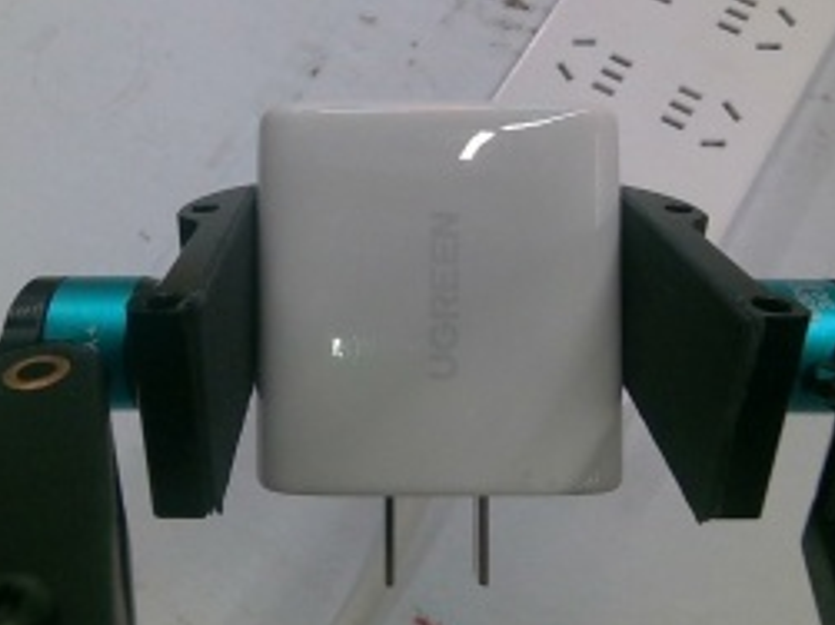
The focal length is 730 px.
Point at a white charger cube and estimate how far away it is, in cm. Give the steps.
Position in the image: (437, 314)
Endpoints: (439, 108), (439, 493)
Size in the image = 493 − 108 = 385 px
True size ≈ 5.0 cm
Distance = focal length × true size / size in the image = 730 × 5.0 / 385 = 9.5 cm
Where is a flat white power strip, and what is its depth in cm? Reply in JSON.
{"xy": [700, 1], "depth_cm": 25.0}
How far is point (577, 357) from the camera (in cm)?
9.2
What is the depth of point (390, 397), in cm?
9.2
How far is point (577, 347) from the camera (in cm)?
9.2
